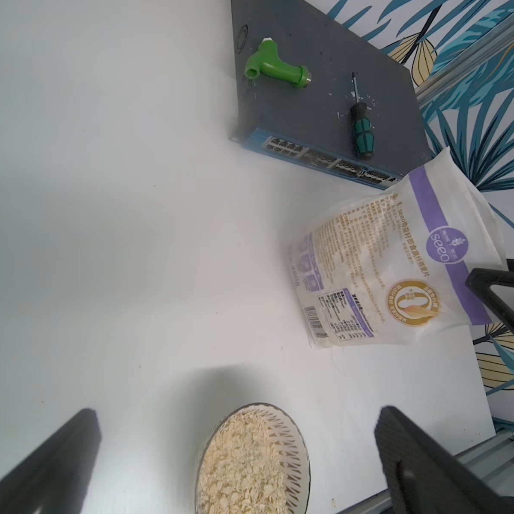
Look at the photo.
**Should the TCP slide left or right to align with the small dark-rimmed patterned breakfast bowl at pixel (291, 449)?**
Right.

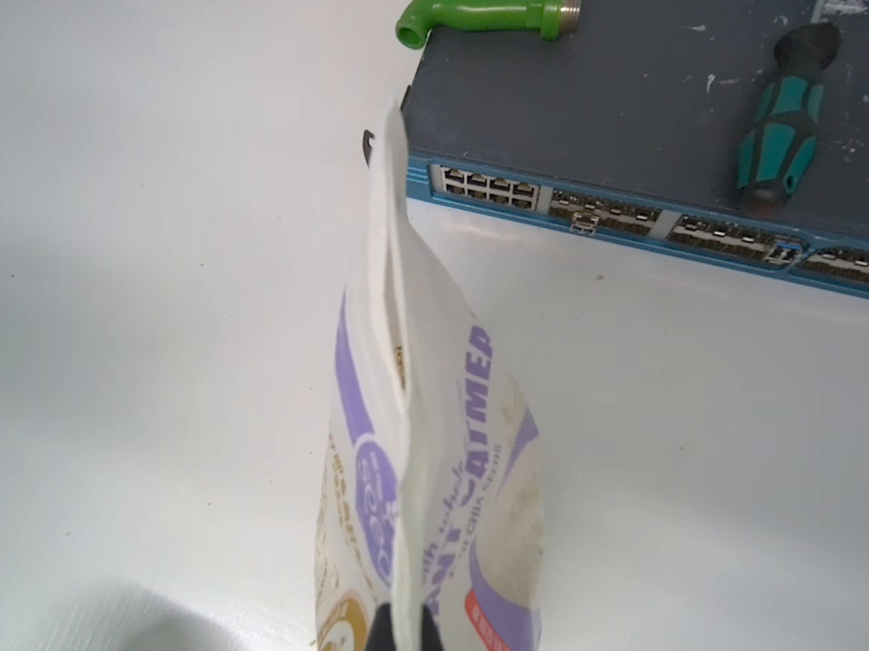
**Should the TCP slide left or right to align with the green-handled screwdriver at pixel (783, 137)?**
Right.

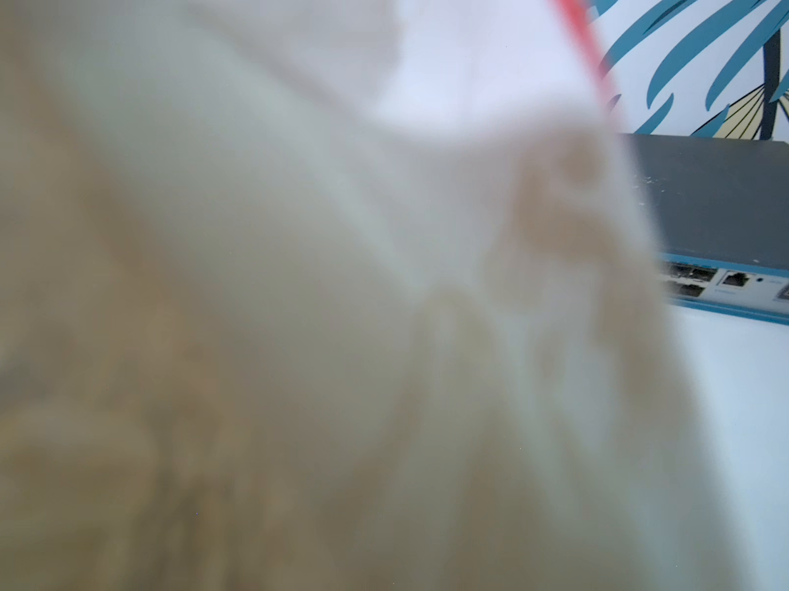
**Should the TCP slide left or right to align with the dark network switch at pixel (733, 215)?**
Right.

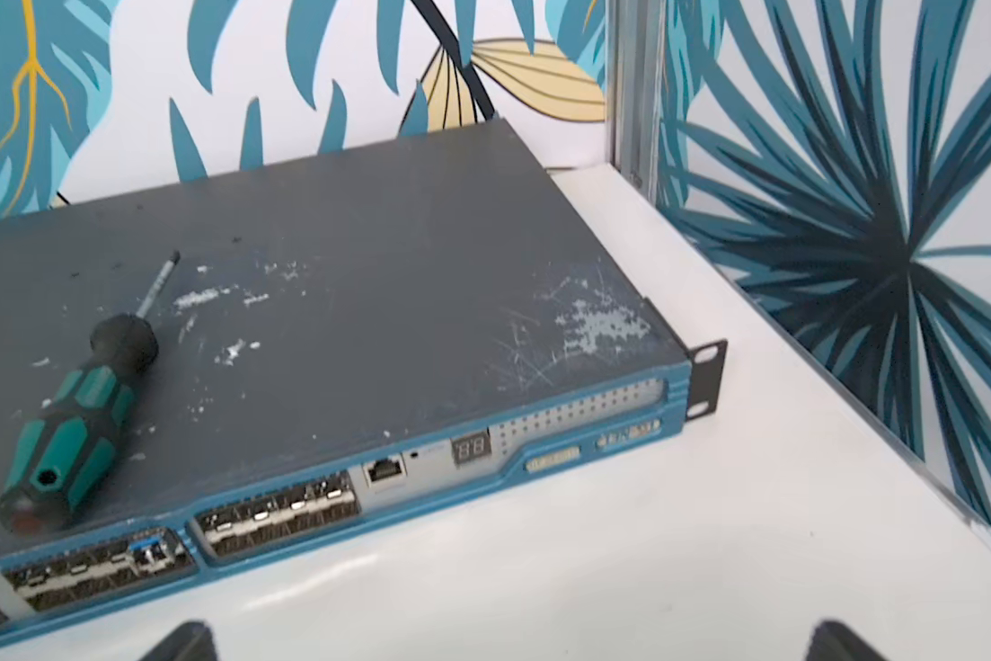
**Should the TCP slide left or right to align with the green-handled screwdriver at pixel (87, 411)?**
Left.

